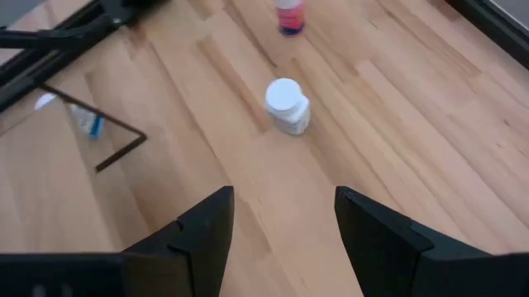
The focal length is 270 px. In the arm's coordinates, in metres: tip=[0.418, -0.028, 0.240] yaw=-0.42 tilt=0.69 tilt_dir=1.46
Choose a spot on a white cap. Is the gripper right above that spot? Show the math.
White cap: at (283, 91)
Going straight down, the gripper lands at: (318, 219)
Error right in the image ≈ -0.025 m
Error up in the image ≈ 0.134 m
Image right, in the arm's axes = (cos(yaw), sin(yaw)) = (cos(-0.42), sin(-0.42)) = (0.913, -0.408)
Image up, in the arm's axes = (-sin(yaw), cos(yaw)) = (0.408, 0.913)
Move = error right * image right + error up * image up = -0.025 * (0.913, -0.408) + 0.134 * (0.408, 0.913) = (0.032, 0.133) m
Target = tip + move = (0.418, -0.028) + (0.032, 0.133) = (0.450, 0.105) m
Distance to move = sqrt(0.032^2 + 0.133^2) = 0.137 m
Lined up (within 0.02 m)? 0.137 >= 0.02, so no
